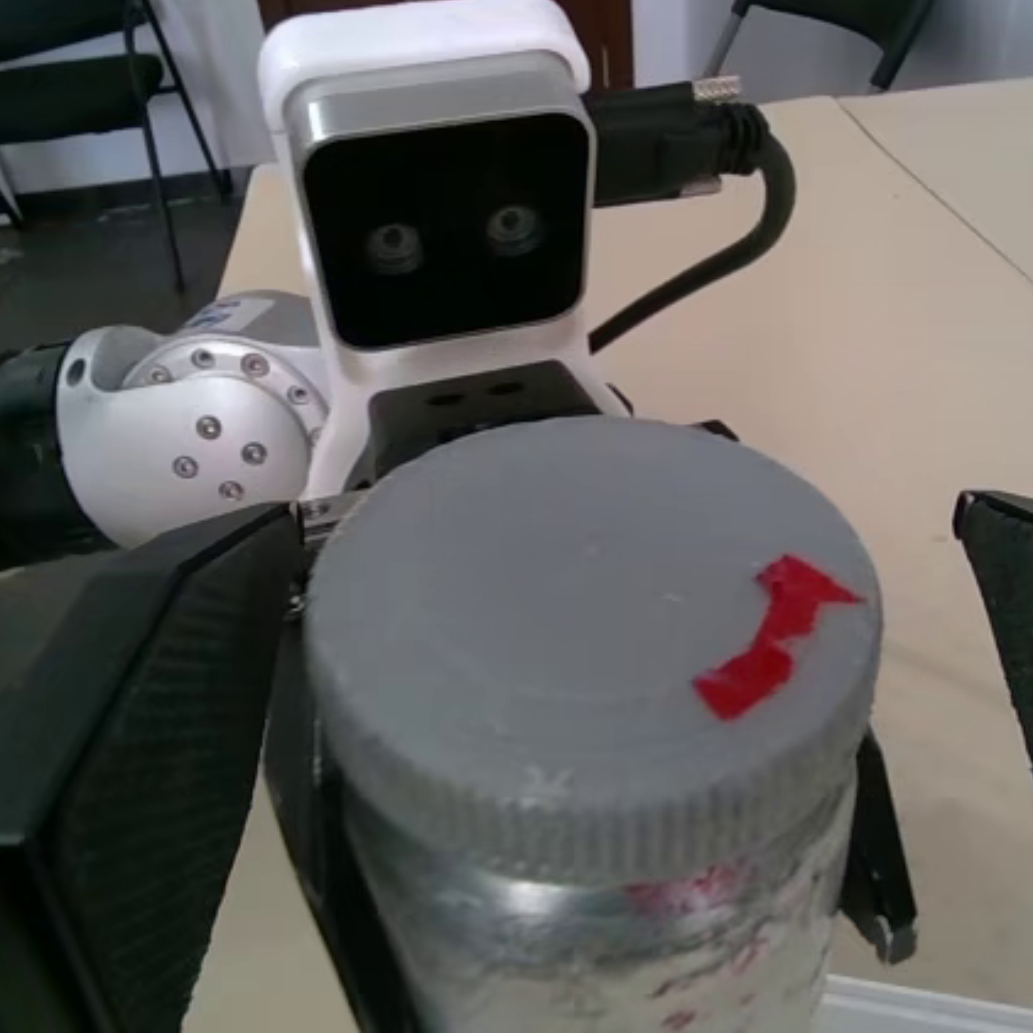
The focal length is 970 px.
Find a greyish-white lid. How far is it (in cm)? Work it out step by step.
Pixel: (528, 597)
Edges: (310, 651), (877, 651)
Apparent span = 877 − 310 = 567 px
Real span ≈ 4.3 cm
Depth = focal length × real span / apparent span = 970 × 4.3 / 567 = 7.4 cm
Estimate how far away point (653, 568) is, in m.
0.078
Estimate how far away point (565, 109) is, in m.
0.131
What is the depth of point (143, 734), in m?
0.066
